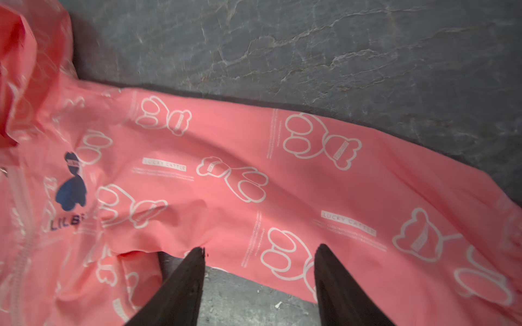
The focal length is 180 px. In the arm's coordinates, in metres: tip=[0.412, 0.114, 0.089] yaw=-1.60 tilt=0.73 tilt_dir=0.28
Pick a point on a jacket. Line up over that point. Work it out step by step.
Jacket: pixel (282, 184)
Spot straight below the gripper: (277, 240)
Offset right in the picture ≈ 0.004 m
Offset up in the picture ≈ 0.045 m
Picture right, in the arm's axes = (cos(yaw), sin(yaw)) = (cos(-1.60), sin(-1.60)) = (-0.029, -1.000)
Picture up, in the arm's axes = (-sin(yaw), cos(yaw)) = (1.000, -0.029)
Move = offset right × picture right + offset up × picture up = 0.004 × (-0.029, -1.000) + 0.045 × (1.000, -0.029) = (0.045, -0.005) m
Goal = tip + move = (0.412, 0.114) + (0.045, -0.005) = (0.457, 0.109) m
Distance to move = √(0.045² + (-0.005)²) = 0.045 m
Already lined up (within 0.02 m)? 0.045 ≥ 0.02, so no
